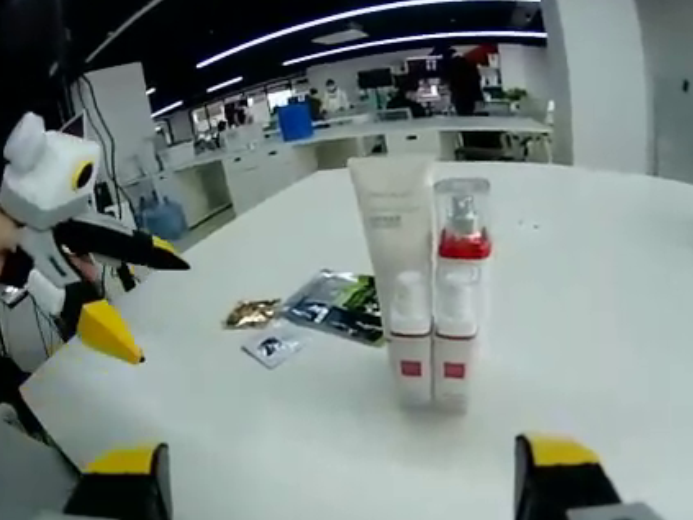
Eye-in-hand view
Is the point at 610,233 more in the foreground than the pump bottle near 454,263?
no
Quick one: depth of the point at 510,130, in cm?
207 centimeters
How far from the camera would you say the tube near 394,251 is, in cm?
25 centimeters
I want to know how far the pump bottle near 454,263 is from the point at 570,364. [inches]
6 inches
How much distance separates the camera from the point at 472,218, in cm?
22 centimeters
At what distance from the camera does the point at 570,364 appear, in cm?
26 centimeters
